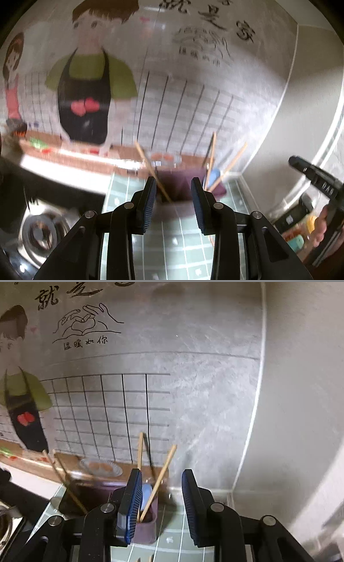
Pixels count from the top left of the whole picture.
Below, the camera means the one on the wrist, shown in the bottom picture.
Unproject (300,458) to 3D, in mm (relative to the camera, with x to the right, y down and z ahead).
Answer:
(125, 33, 135)

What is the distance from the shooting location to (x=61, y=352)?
26.5 centimetres

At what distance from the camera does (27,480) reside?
1.380 feet

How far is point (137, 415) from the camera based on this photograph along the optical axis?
1.021 feet

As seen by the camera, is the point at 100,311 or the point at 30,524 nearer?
the point at 100,311

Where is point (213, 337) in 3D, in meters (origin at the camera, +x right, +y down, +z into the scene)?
(0.063, -0.124, 0.235)

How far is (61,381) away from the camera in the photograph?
0.293 m

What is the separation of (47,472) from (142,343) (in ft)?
1.523

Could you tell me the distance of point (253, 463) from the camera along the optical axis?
0.272 meters

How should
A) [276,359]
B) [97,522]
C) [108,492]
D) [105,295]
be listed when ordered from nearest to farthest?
1. [97,522]
2. [276,359]
3. [105,295]
4. [108,492]

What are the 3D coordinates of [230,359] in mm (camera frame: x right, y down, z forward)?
(89, -95, 247)

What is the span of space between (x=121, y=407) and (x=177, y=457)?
144 mm

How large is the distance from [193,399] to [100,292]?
238 mm

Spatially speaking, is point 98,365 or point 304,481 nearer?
point 304,481

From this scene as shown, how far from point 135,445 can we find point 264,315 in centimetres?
32.7

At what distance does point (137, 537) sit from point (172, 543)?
0.079 m

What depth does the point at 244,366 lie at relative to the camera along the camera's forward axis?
24.8 cm

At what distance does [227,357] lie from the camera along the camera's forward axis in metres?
0.246

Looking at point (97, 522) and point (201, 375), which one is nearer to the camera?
point (97, 522)

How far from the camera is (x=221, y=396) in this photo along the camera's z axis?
0.906 feet

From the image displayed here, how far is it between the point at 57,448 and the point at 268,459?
1.506ft

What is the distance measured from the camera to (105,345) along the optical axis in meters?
0.255

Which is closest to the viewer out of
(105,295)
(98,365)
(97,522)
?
(97,522)
